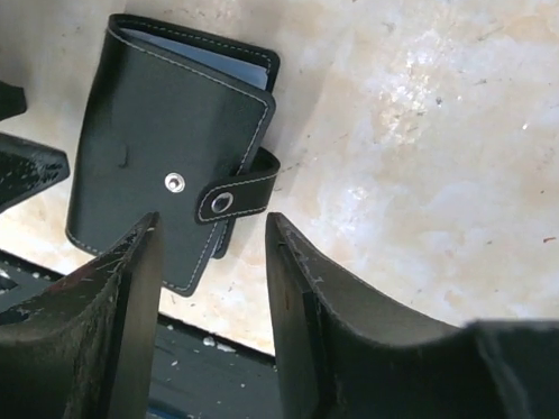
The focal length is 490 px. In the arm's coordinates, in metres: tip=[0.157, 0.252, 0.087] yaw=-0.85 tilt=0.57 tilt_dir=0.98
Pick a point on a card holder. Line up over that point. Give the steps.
Card holder: at (172, 160)
Where the gripper would land: (233, 173)
Gap right in the image ≈ -0.027 m
Gap up in the image ≈ 0.001 m
Image right, in the arm's axes = (cos(yaw), sin(yaw)) = (cos(-0.85), sin(-0.85)) = (0.660, -0.751)
Image up, in the arm's axes = (-sin(yaw), cos(yaw)) = (0.751, 0.660)
Move = gap right · image right + gap up · image up = -0.027 · (0.660, -0.751) + 0.001 · (0.751, 0.660) = (-0.017, 0.021) m
New position = tip + move = (0.157, 0.252) + (-0.017, 0.021) = (0.140, 0.273) m
Length of the move = √((-0.017)² + 0.021²) = 0.027 m
Lined up to begin with (within 0.02 m)? 0.027 ≥ 0.02, so no
